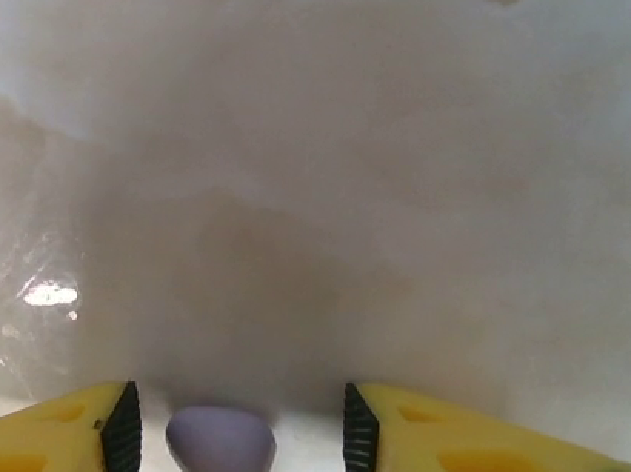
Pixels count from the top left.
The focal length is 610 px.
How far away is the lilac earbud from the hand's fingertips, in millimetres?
~7 mm
